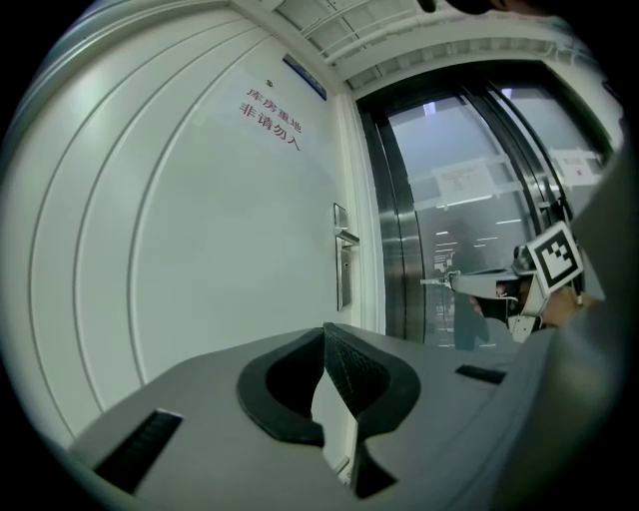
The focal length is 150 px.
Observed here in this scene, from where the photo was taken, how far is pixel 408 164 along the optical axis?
2.565 feet

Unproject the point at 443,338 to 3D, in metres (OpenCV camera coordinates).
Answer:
(0.641, 0.445, 0.590)

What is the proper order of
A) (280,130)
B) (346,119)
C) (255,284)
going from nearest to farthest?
(255,284)
(280,130)
(346,119)

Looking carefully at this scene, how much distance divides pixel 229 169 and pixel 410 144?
3.615 feet

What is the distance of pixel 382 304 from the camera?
2.036ft

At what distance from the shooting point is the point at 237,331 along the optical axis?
20.0 cm

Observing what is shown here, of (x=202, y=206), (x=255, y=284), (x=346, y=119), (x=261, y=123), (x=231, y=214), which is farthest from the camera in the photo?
(x=346, y=119)

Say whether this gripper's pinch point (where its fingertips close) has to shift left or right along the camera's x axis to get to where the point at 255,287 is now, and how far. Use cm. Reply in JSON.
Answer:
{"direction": "left", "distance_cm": 11.8}

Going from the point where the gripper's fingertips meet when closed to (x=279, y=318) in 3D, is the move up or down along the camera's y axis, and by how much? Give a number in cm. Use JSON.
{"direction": "down", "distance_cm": 7.0}

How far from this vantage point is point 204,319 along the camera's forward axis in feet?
0.546

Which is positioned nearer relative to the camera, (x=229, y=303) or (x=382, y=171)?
(x=229, y=303)

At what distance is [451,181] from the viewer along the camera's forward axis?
626 millimetres

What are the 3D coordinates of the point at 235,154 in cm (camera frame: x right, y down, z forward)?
(-15.4, -17.9, 22.0)

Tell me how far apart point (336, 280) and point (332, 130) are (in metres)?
0.623

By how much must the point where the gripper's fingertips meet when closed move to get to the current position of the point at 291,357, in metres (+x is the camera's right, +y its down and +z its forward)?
(-0.024, 0.002, -0.040)

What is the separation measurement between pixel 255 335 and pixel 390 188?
0.966 m

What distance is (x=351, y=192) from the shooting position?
0.535 m

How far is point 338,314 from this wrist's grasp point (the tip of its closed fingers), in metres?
0.339

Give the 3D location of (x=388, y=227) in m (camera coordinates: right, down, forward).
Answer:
(0.372, -0.146, 0.772)

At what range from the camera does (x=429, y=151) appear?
698mm

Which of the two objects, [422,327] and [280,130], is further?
[422,327]

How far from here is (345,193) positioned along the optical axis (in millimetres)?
540

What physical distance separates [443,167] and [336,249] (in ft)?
2.783

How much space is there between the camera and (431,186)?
69.9 cm

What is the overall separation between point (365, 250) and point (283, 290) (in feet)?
1.133

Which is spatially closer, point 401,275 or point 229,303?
point 229,303

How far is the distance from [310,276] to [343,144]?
1.976ft
